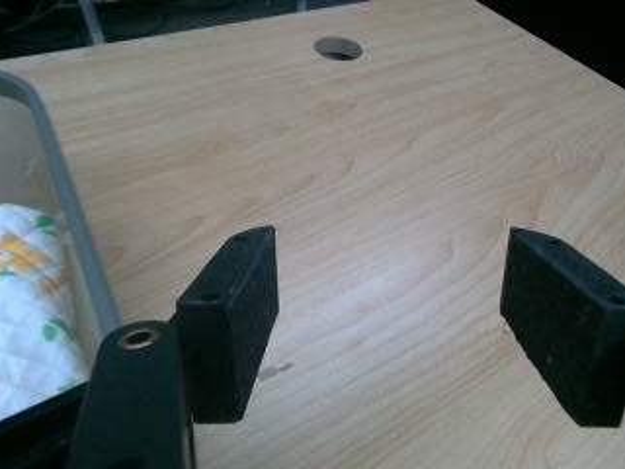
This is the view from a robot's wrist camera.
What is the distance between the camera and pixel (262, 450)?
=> About 0.195 metres.
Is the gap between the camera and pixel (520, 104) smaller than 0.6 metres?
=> Yes
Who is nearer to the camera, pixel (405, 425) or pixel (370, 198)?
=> Pixel (405, 425), it seems.
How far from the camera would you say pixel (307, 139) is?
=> 0.337 metres from the camera.
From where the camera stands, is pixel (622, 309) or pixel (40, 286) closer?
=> Pixel (622, 309).
